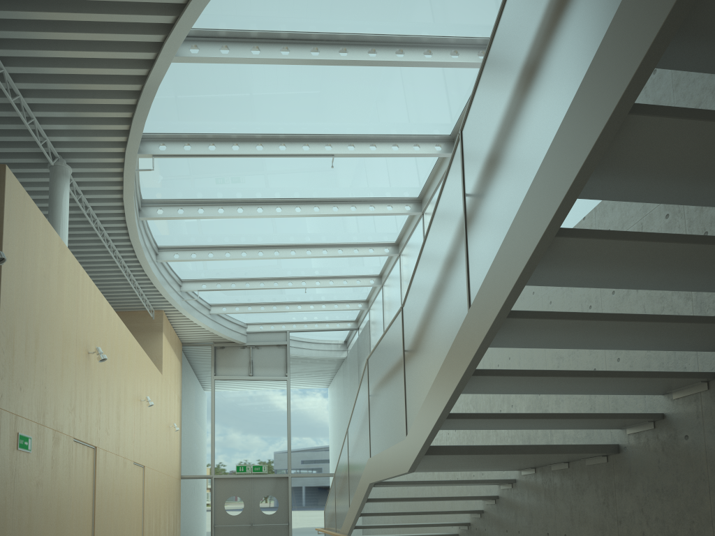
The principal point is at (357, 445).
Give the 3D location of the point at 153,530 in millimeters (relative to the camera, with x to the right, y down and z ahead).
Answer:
(-3931, 1642, 11419)

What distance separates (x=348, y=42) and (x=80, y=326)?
14.0 ft

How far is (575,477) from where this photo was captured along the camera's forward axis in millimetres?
4975

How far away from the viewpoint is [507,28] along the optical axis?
8.20ft

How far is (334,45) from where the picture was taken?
20.1ft

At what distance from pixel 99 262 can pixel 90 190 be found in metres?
2.44

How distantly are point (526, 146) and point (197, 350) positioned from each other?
47.0 ft

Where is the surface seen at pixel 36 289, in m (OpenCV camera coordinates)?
(-3.05, -1.48, 5.64)

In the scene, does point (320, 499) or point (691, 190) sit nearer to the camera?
point (691, 190)

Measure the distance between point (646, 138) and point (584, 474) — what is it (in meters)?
3.28

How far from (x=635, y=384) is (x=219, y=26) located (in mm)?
5284

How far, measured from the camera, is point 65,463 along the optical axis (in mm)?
6431

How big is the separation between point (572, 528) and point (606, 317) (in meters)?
2.65

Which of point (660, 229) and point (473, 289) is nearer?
point (473, 289)

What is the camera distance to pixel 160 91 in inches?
260

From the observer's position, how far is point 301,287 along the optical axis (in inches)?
504

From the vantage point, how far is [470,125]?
295 cm

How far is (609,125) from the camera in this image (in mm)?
1764

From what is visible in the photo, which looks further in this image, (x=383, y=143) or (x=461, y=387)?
(x=383, y=143)

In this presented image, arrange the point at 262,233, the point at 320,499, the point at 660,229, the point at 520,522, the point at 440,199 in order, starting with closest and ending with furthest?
the point at 440,199, the point at 660,229, the point at 520,522, the point at 262,233, the point at 320,499

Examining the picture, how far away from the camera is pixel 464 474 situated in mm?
7718

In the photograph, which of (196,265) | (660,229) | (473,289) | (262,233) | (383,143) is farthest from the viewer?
(196,265)

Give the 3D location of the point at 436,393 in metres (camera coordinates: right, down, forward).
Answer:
(0.47, -0.31, 3.50)
